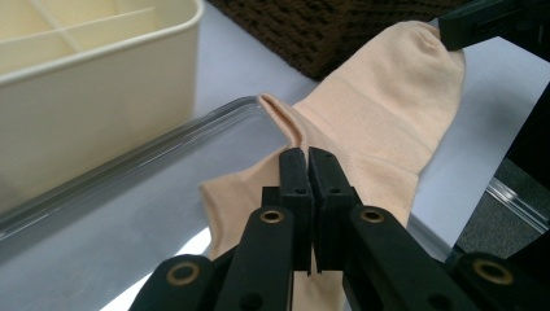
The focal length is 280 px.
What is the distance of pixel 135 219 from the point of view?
0.152 metres

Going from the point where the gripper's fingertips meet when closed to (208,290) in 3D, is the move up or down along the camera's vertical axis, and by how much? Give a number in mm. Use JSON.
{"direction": "down", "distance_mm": 18}

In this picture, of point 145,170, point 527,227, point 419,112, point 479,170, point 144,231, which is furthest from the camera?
point 527,227

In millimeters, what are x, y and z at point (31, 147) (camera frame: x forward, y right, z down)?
(121, -106, -4)

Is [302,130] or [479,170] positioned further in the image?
[479,170]

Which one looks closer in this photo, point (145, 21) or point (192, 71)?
point (192, 71)

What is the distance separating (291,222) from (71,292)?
0.122m

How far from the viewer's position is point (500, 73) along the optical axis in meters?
0.323

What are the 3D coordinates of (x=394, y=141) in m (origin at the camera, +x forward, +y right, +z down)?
(0.177, 0.075, -0.009)

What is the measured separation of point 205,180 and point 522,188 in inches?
53.44

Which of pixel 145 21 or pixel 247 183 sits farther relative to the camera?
pixel 145 21

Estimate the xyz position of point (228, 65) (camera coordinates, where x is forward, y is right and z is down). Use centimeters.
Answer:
(24.1, -4.0, -7.8)

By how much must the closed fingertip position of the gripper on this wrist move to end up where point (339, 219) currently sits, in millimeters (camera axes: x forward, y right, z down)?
(-36, 8, 10)

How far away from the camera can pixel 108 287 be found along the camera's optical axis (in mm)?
131

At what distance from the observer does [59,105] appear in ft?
0.382

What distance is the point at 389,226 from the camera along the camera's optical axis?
0.067m

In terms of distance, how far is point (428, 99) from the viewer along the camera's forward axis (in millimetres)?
192

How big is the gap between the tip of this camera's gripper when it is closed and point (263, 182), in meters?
0.052

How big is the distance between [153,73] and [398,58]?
15.7 centimetres

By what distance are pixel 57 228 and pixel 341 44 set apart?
0.231m

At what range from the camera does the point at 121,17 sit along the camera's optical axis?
175mm

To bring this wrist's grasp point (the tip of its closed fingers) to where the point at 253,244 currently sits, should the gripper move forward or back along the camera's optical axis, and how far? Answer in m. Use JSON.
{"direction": "back", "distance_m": 0.051}

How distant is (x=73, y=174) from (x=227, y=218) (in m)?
0.086

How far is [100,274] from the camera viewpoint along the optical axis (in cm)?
13.4

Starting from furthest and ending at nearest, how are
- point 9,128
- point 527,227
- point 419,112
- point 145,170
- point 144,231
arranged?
point 527,227, point 419,112, point 145,170, point 144,231, point 9,128

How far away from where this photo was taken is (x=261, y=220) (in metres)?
0.070

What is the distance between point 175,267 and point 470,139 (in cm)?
27.0
